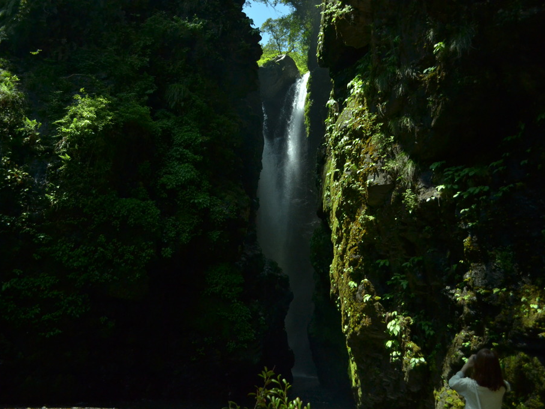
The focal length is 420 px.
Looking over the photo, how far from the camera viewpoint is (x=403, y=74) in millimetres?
6599

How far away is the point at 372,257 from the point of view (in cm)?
723

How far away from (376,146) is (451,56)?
6.71ft

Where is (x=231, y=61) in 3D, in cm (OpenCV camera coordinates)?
(-156, -538, 1565)

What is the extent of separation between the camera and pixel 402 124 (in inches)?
255

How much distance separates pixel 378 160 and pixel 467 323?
3.03 meters

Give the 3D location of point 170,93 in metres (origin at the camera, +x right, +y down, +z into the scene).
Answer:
(-3.21, -3.48, 13.07)

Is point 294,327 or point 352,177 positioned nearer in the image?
point 352,177

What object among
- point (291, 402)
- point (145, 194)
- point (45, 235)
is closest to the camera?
point (291, 402)

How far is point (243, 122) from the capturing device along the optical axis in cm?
1519

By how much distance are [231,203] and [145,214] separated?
8.60 feet

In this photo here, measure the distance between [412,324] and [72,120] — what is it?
9.35 m

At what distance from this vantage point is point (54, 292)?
916 cm

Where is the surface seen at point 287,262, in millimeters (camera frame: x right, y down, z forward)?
(784, 3023, 21724)

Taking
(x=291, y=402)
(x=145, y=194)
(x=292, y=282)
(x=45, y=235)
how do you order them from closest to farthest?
(x=291, y=402) → (x=45, y=235) → (x=145, y=194) → (x=292, y=282)

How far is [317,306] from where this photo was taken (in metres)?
16.3

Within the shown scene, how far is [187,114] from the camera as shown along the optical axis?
13.0 m

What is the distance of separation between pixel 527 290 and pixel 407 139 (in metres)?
2.81

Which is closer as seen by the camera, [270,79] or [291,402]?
[291,402]

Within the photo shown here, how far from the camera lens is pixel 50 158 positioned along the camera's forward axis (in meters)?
10.1

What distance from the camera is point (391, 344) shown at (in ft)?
20.6

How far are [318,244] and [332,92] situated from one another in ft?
17.4

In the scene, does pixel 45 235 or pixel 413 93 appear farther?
pixel 45 235
